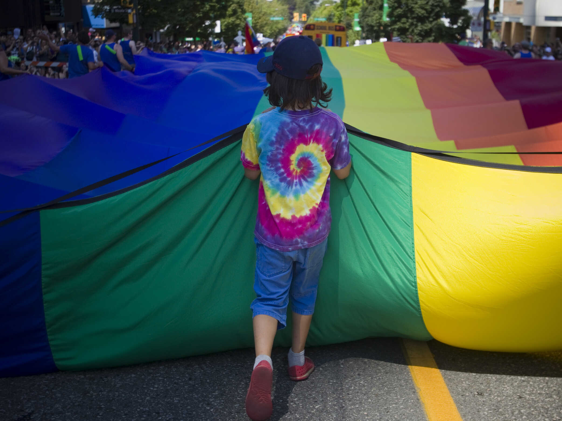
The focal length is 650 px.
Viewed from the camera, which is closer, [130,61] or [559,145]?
[559,145]

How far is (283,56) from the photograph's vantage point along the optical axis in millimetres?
2835

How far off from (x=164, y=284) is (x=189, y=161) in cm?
64

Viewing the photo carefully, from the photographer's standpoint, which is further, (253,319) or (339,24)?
(339,24)

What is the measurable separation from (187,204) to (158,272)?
38cm

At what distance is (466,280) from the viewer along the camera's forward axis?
10.4 feet

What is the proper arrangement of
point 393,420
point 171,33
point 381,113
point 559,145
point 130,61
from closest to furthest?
point 393,420 < point 559,145 < point 381,113 < point 130,61 < point 171,33

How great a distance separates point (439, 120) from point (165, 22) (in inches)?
1128

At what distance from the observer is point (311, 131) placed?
289 cm

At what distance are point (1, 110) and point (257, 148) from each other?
2.84 meters

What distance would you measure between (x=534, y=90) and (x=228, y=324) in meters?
5.51

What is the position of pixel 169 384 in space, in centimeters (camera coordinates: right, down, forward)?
(-55, 86, 321)

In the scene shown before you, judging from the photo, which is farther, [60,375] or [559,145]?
[559,145]

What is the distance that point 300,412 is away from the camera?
9.68 ft

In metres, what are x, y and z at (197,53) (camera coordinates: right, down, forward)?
(-1.27, -2.39, 9.89)

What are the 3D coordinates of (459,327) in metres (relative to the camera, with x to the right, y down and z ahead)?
(0.91, 0.60, 3.27)

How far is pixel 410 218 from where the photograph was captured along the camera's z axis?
11.0 ft

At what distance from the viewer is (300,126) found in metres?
2.87

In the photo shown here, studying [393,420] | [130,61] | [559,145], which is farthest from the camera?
[130,61]

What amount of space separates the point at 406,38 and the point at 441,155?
4441 centimetres

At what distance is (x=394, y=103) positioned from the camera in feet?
23.0

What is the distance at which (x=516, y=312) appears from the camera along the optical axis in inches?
125

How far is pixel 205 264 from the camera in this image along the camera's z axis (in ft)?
11.0
